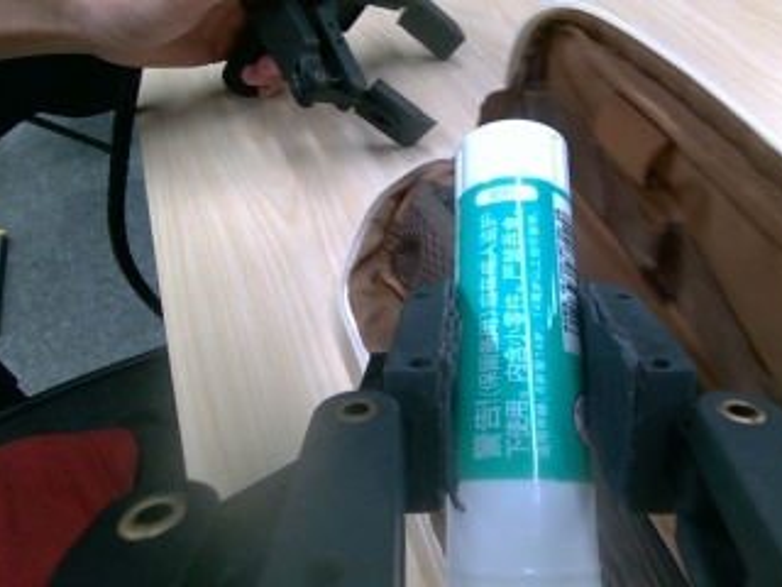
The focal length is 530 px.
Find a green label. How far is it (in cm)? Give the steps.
Pixel: (519, 380)
Edges: (463, 330), (577, 330)
Apparent span = 577 − 463 = 114 px
Physical span ≈ 2.1 cm
Distance from the camera = focal length × physical span ÷ apparent span = 530 × 2.1 ÷ 114 = 9.8 cm
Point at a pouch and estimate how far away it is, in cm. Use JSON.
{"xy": [709, 231], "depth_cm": 14.8}
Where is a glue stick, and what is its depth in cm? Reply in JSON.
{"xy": [519, 517], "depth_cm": 8.1}
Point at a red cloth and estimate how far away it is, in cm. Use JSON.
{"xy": [35, 487], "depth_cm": 26.1}
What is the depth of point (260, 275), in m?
0.263
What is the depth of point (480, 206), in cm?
11.1
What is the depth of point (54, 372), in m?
1.026
